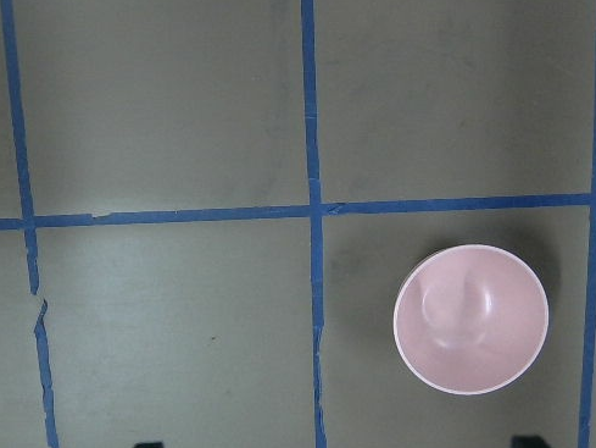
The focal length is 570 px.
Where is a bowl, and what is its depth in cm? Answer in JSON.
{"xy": [469, 314], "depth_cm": 48.2}
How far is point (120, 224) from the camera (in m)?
0.475
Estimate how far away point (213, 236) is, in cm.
47.6
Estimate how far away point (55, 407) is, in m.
0.502
